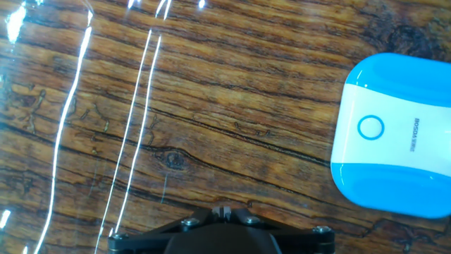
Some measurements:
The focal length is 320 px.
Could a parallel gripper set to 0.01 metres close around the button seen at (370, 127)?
No
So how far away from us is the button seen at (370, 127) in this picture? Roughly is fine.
Approx. 33 centimetres
